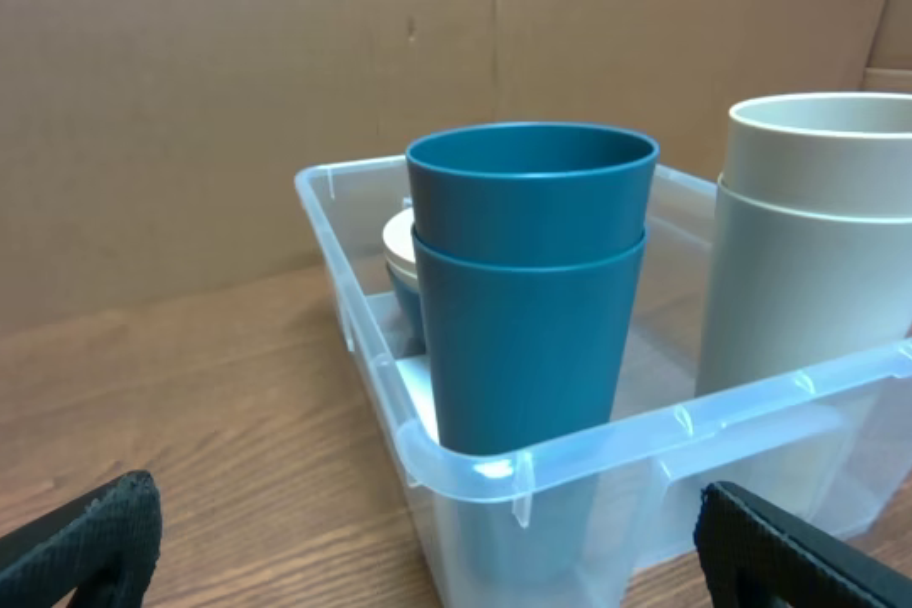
> Work out how much the end effector should move sideways and vertically to point at the blue cup located at (529,188). (Unit: centimeters) A rough figure will do. Reply in plain English.
The alignment correction needed for the blue cup located at (529,188) in the end effector's frame is 3 cm right and 3 cm up.
> What's the horizontal offset of the container located at (853,411) from the tool tip in this view? (Unit: centimeters) A rough figure will do. Reply in plain English.
Laterally, the container located at (853,411) lies away from the gripper tips by 17 cm right.
> fingertips to the container located at (853,411), forward component along the gripper's pointing direction only? (Unit: centimeters) A rough figure will do. Reply in plain English.
Measured along the approach axis, the fingertips are short of the container located at (853,411) by 11 cm.
> camera to the blue cup located at (529,188) distance pls
(Unit: centimeters) A rough figure will do. Reply in plain English.
The range from the camera to the blue cup located at (529,188) is 16 cm.
